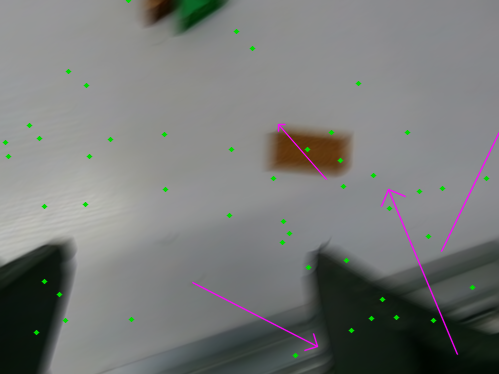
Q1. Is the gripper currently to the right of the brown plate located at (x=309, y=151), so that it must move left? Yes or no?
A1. No.

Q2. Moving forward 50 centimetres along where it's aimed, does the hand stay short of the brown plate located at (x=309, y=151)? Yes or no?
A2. No.

